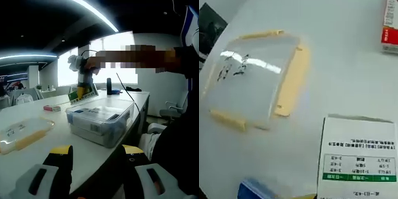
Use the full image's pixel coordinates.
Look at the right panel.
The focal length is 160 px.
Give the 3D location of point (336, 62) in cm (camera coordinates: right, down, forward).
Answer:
(5.4, -5.6, 23.7)

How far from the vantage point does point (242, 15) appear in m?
0.413

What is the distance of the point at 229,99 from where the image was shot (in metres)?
0.295

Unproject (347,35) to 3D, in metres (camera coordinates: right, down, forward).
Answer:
(0.071, -0.105, 0.245)

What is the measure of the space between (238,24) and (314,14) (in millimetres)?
229

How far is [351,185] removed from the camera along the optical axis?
0.265 ft

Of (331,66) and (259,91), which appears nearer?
(331,66)

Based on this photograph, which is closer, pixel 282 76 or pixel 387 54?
pixel 387 54

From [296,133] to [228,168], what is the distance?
0.536 ft

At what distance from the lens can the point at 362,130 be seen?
0.097 meters

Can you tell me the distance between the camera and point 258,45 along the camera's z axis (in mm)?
304

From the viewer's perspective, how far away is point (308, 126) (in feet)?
0.740

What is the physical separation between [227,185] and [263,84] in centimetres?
19.7

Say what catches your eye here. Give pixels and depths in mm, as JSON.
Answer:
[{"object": "red box", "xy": [396, 21], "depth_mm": 194}]

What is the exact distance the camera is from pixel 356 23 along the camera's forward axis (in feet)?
0.811

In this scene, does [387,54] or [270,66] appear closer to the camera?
[387,54]

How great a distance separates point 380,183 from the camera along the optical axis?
0.252ft

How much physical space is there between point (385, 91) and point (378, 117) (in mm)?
37
